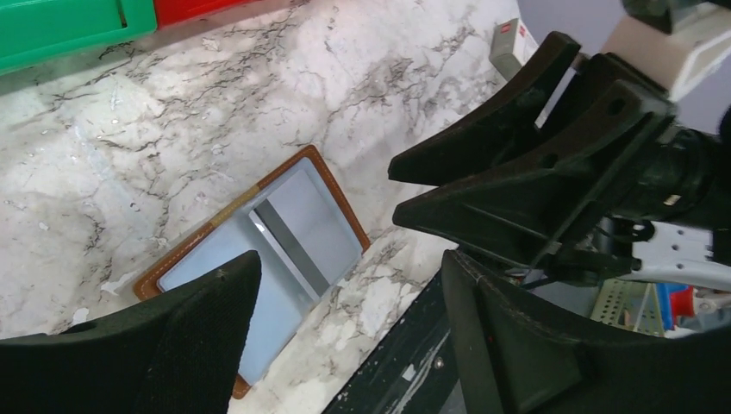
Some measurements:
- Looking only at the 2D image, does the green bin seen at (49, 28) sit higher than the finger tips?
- Yes.
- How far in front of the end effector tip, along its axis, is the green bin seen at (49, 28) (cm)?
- The green bin seen at (49, 28) lies ahead of the gripper tips, along the gripper axis, by 8.2cm.
